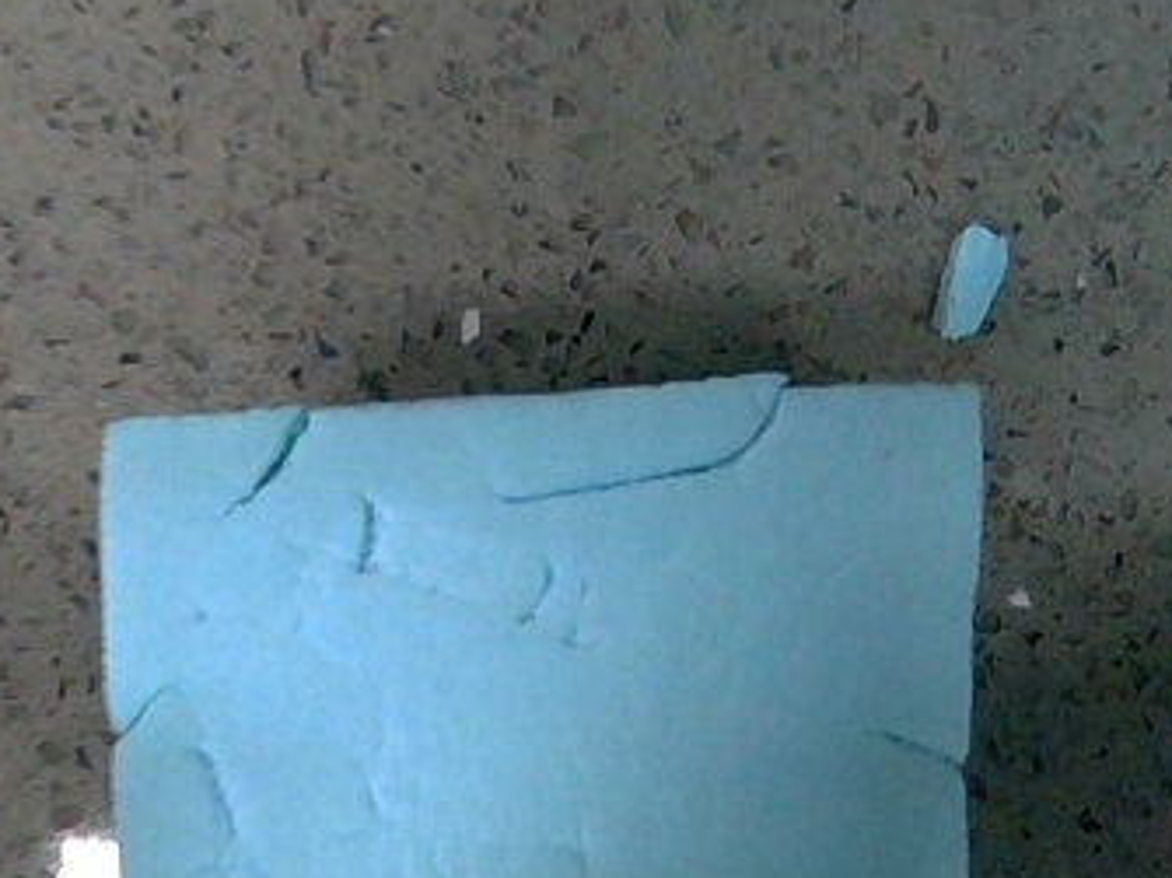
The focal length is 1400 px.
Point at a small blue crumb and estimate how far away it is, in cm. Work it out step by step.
Location: (974, 281)
Endpoints: (953, 339), (989, 230)
Span in pixels = √((989 − 953)² + (339 − 230)²) = 115 px
Actual span ≈ 1.1 cm
Depth = focal length × actual span / span in pixels = 1400 × 1.1 / 115 = 13.4 cm
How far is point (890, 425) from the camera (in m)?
0.085
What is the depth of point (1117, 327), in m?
0.132
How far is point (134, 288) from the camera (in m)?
0.143
